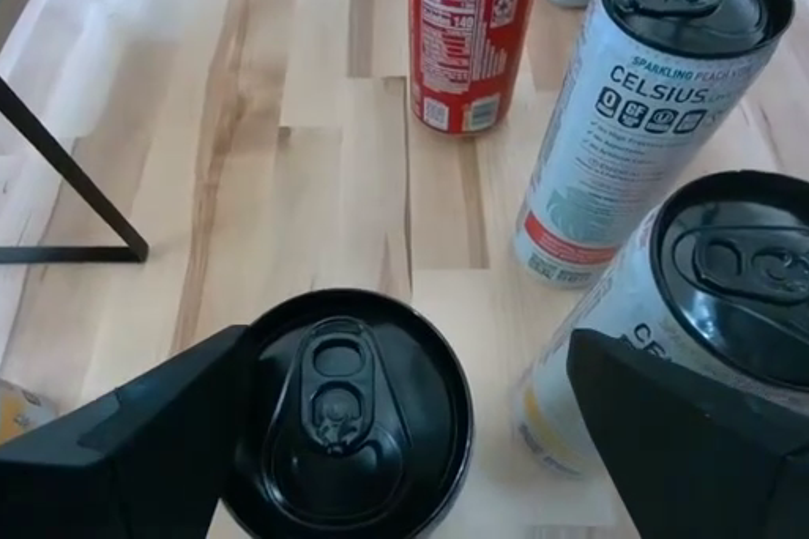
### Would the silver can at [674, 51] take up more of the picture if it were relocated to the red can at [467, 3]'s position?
No

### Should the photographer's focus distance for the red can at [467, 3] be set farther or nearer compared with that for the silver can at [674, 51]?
Farther

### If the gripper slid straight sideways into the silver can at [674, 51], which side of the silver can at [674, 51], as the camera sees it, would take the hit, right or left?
Left

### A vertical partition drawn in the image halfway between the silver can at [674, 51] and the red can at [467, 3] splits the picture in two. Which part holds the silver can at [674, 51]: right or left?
Right

